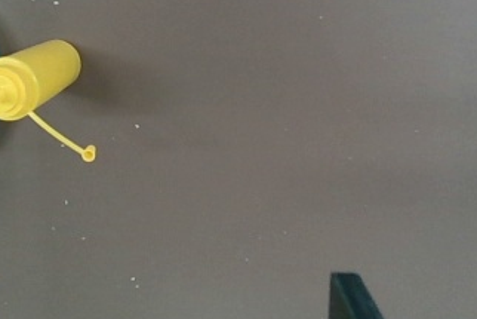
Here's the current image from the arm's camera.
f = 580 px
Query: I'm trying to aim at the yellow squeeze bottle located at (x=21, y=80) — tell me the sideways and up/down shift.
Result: left 11.8cm and up 2.8cm
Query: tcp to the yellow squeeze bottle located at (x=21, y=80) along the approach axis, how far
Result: 25.0cm
